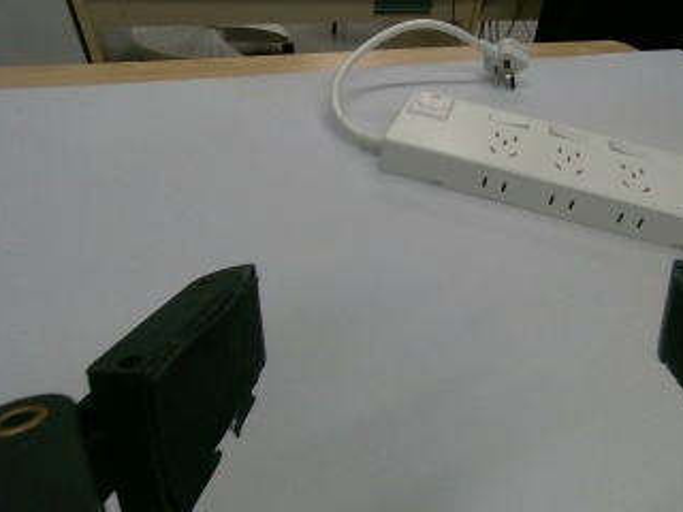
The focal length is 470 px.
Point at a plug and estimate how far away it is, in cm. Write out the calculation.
Position in the image: (506, 58)
Edges: (493, 49), (523, 69)
Span in the image = √((523 − 493)² + (69 − 49)²) = 36 px
Real span ≈ 3.6 cm
Depth = focal length × real span / span in the image = 470 × 3.6 / 36 = 47.0 cm
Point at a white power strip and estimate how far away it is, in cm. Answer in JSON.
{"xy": [624, 186], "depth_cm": 29.4}
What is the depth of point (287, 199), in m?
0.278
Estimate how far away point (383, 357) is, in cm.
20.4
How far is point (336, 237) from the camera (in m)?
0.259
